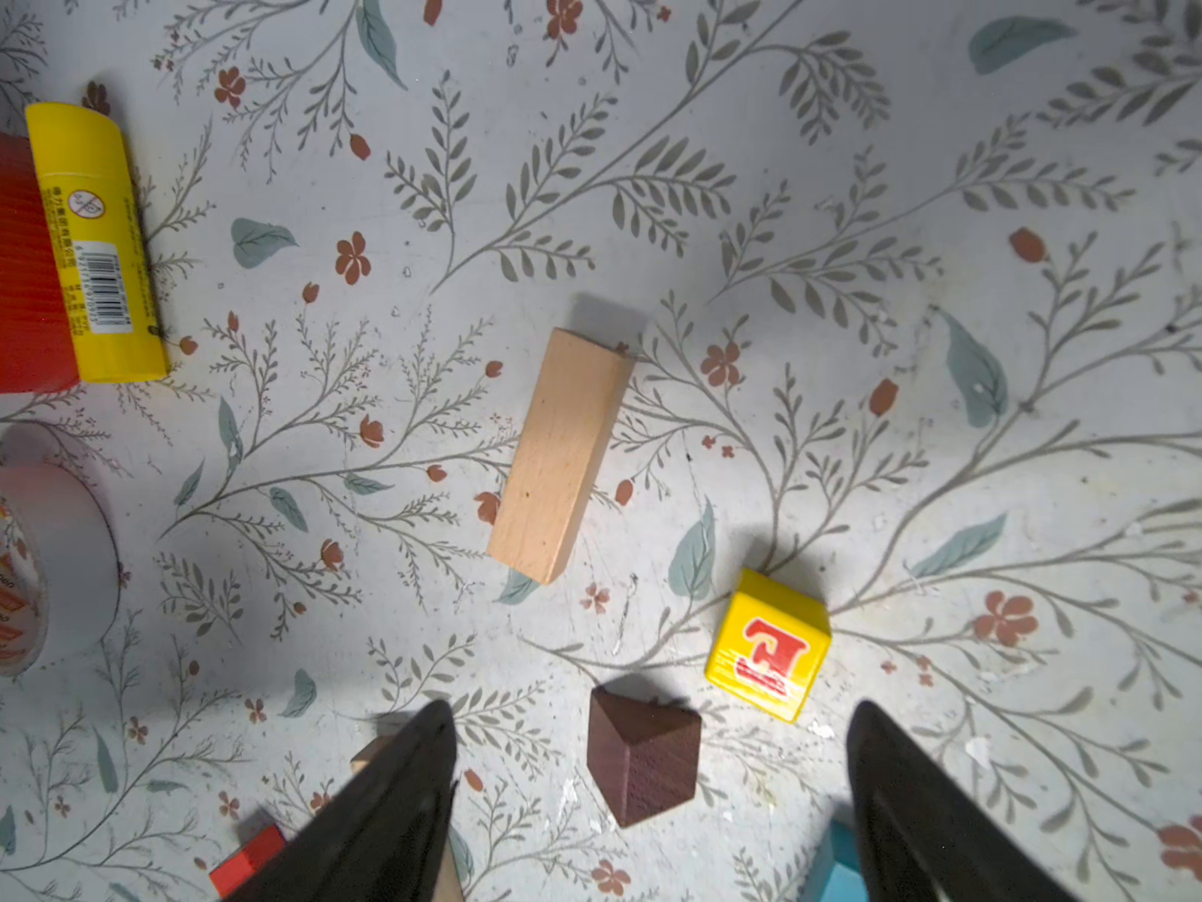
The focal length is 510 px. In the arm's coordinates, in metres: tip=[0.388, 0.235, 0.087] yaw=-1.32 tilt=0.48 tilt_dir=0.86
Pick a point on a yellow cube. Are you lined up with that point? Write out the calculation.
Yellow cube: pixel (769, 645)
Going straight down, the gripper lands at: (712, 585)
Gap right in the image ≈ 0.020 m
Gap up in the image ≈ -0.008 m
Image right, in the arm's axes = (cos(yaw), sin(yaw)) = (cos(-1.32), sin(-1.32)) = (0.248, -0.969)
Image up, in the arm's axes = (-sin(yaw), cos(yaw)) = (0.969, 0.248)
Move = gap right × image right + gap up × image up = 0.020 × (0.248, -0.969) + (-0.008) × (0.969, 0.248) = (-0.003, -0.021) m
Goal = tip + move = (0.388, 0.235) + (-0.003, -0.021) = (0.385, 0.214) m
Distance to move = √((-0.003)² + (-0.021)²) = 0.021 m
Lined up (within 0.02 m)? 0.021 ≥ 0.02, so no
